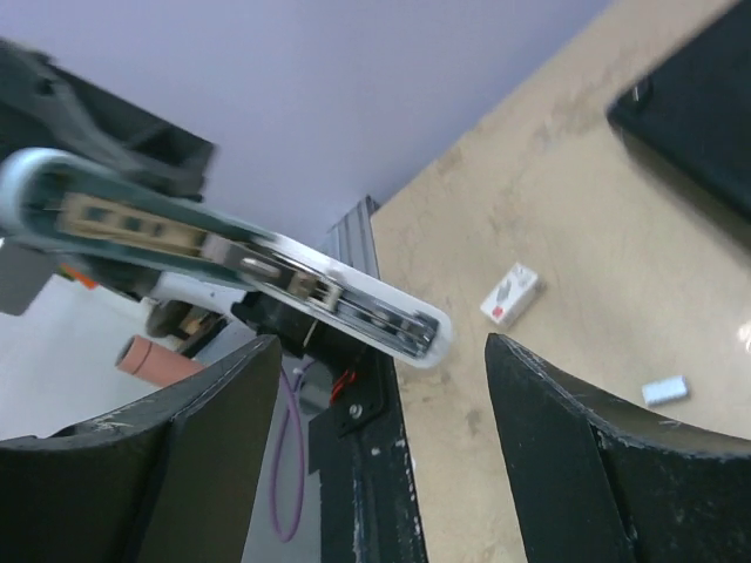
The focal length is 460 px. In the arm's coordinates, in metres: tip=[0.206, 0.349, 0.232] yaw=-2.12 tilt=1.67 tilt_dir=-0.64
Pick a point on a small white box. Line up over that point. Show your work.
Small white box: pixel (520, 286)
Spot straight below the gripper: (648, 528)
Error right in the picture ≈ -0.020 m
Error up in the picture ≈ 0.197 m
Picture right, in the arm's axes = (cos(yaw), sin(yaw)) = (cos(-2.12), sin(-2.12)) = (-0.522, -0.853)
Picture up, in the arm's axes = (-sin(yaw), cos(yaw)) = (0.853, -0.522)
Move = error right × picture right + error up × picture up = -0.020 × (-0.522, -0.853) + 0.197 × (0.853, -0.522) = (0.178, -0.086) m
Target = tip + move = (0.206, 0.349) + (0.178, -0.086) = (0.384, 0.263) m
Distance to move = √(0.178² + (-0.086)²) = 0.198 m
Lined up before moving (within 0.02 m)? 0.198 ≥ 0.02, so no
